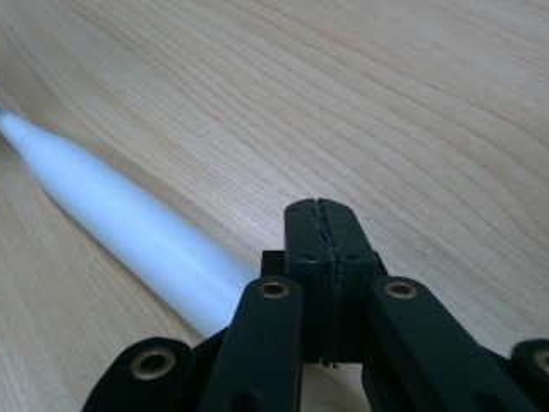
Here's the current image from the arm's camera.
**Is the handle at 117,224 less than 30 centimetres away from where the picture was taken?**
Yes.

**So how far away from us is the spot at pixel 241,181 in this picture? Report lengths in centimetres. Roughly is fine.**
16 centimetres, roughly.

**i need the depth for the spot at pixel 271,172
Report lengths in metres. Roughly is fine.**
It's about 0.16 metres away.

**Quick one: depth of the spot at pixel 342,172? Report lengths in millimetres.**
Roughly 151 millimetres from the viewpoint.

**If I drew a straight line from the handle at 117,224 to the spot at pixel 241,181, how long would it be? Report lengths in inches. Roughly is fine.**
Close to 2 inches.

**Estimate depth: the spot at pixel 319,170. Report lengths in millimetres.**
Close to 153 millimetres.

